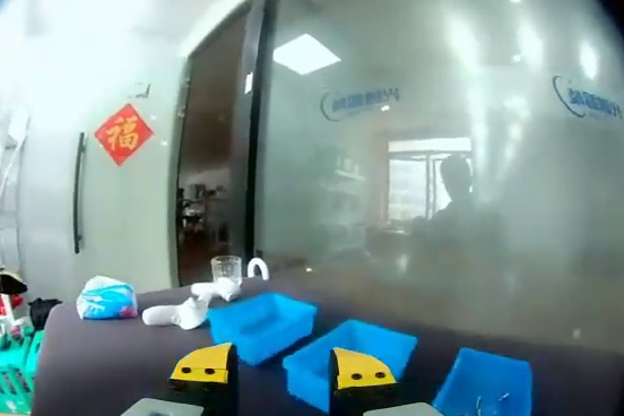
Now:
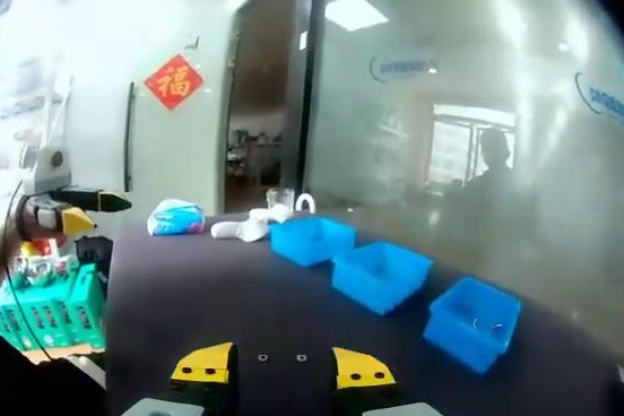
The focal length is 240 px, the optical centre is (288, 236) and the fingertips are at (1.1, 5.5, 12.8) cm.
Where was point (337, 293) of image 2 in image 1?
[296, 404]
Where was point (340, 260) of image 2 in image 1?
[296, 365]
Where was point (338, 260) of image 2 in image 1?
[292, 364]
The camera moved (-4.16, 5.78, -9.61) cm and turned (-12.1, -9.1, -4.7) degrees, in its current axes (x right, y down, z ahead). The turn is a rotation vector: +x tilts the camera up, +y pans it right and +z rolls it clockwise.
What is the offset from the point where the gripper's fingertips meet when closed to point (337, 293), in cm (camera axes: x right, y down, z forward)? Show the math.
Match in image 1: (296, 404)
Lens distortion: too large to triangulate
Depth ~ 36.4 cm
Right of the camera ~ 7.7 cm
Down from the camera ~ 9.0 cm
From the fingertips = (right, down, depth) - fingertips = (7.7, 9.0, 36.4) - (1.1, 5.5, 12.8) = (6.6, 3.5, 23.6) cm
Between the fingers? no
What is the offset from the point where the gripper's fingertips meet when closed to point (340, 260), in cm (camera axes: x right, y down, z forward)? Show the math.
Match in image 1: (296, 365)
Lens distortion: too large to triangulate
Depth ~ 37.0 cm
Right of the camera ~ 8.2 cm
Down from the camera ~ 3.8 cm
From the fingertips = (right, down, depth) - fingertips = (8.2, 3.8, 37.0) - (1.1, 5.5, 12.8) = (7.1, -1.7, 24.2) cm
Between the fingers? no
